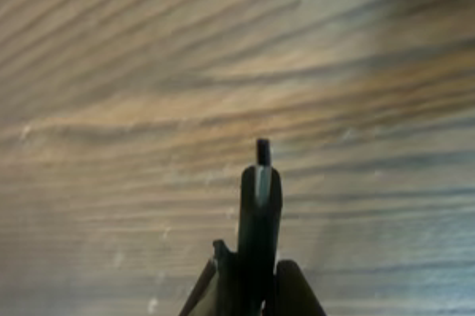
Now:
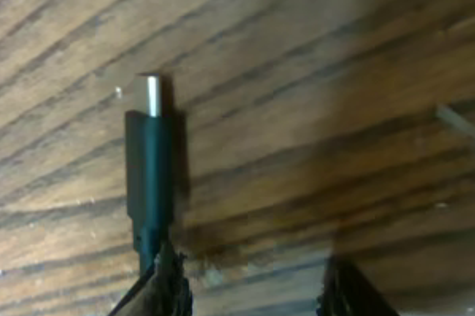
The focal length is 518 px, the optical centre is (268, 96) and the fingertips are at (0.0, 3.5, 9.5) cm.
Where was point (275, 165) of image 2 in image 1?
[410, 57]
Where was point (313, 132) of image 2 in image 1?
[443, 36]
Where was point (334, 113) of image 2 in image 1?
[461, 24]
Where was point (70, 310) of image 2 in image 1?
[232, 153]
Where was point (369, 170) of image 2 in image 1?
out of view
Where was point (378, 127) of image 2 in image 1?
out of view
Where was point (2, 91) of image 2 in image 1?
out of view
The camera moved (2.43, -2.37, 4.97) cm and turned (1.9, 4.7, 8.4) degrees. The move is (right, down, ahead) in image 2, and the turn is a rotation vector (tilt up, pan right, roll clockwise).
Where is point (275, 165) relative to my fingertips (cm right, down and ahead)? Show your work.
In image 1: (410, 57)
Lens distortion: small
With the camera's turn undone = (410, 57) rotated by (-1.9, -4.7, -8.4) degrees = (359, 58)
Disparity in y = 58 - 165 = -107 px
Pixels from centre = 58 - 96 = -38 px
Depth = (focal length * move down - pixels from centre * move ahead) / disparity = (518 * (-2.37) - (-38) * 4.97) / (-107) = (-1227.66 - (-188.86)) / (-107) = -1038.8 / (-107) = 9.7 cm
Right of the camera = (x - centre x) * depth / focal length = (275 - 268) * 9.7 / 518 = 0.1 cm
Down from the camera = (y - centre y) * depth / focal length = (165 - 96) * 9.7 / 518 = 1.3 cm
Offset = (right, down, depth) - fingertips = (0.1, 1.3, 9.7) - (0.0, 3.5, 9.5) = (0.1, -2.2, 0.2) cm
Is that point where the fingertips would close? no
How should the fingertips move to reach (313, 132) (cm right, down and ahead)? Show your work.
In image 1: (443, 36)
Lens distortion: small
With the camera's turn undone = (443, 36) rotated by (-1.9, -4.7, -8.4) degrees = (387, 33)
Disparity in y = 33 - 132 = -99 px
Pixels from centre = 33 - 96 = -63 px
Depth = (focal length * move down - pixels from centre * move ahead) / disparity = (518 * (-2.37) - (-63) * 4.97) / (-99) = (-1227.66 - (-313.11)) / (-99) = -914.55 / (-99) = 9.2 cm
Right of the camera = (x - centre x) * depth / focal length = (313 - 268) * 9.2 / 518 = 0.8 cm
Down from the camera = (y - centre y) * depth / focal length = (132 - 96) * 9.2 / 518 = 0.6 cm
Offset = (right, down, depth) - fingertips = (0.8, 0.6, 9.2) - (0.0, 3.5, 9.5) = (0.8, -2.9, -0.3) cm
Is that point where the fingertips would close? no
